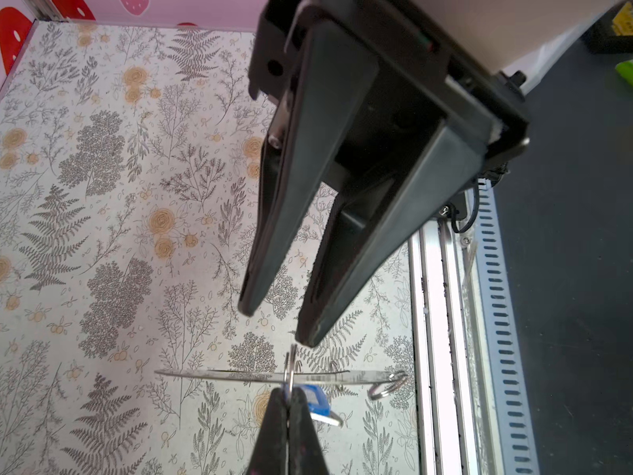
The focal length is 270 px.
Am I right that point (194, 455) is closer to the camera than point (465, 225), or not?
Yes.
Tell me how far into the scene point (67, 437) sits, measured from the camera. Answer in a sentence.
Judging by eye, point (67, 437) is 28.0 centimetres from the camera.
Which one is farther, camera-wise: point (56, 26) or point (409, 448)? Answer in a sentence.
Looking at point (56, 26) and point (409, 448), the one further back is point (56, 26).
